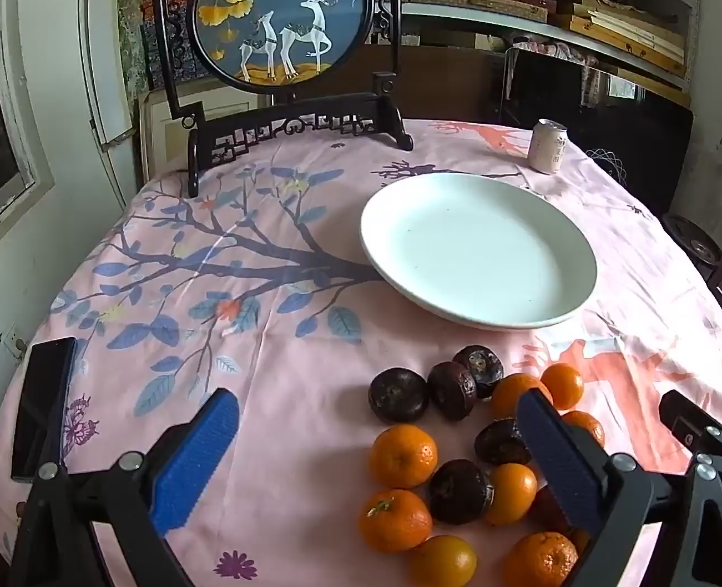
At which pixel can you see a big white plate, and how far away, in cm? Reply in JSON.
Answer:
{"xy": [570, 251], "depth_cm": 32.7}

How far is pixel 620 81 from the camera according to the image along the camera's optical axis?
1677 millimetres

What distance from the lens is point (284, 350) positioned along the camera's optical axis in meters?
0.267

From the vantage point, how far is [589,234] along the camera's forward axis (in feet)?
1.232

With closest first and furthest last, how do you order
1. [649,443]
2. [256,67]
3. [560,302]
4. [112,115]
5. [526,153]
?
[649,443], [560,302], [256,67], [526,153], [112,115]

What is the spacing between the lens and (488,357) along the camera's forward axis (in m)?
0.240

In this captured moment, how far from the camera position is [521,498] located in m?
0.153

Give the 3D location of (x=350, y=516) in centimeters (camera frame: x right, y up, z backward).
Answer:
(-0.8, -13.6, -17.7)

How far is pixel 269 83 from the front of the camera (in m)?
0.464

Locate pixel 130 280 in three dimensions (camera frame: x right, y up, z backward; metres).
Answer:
(-0.273, 0.015, -0.337)

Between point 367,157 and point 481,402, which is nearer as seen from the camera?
point 481,402

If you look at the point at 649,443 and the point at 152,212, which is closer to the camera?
the point at 649,443

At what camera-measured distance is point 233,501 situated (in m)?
0.181

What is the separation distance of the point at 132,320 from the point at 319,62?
1.571 ft

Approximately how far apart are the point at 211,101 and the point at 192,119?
848 mm

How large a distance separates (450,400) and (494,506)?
0.253 ft

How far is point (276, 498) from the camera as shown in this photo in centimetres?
18.4

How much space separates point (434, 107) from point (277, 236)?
1.019 meters

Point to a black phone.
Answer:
(43, 407)
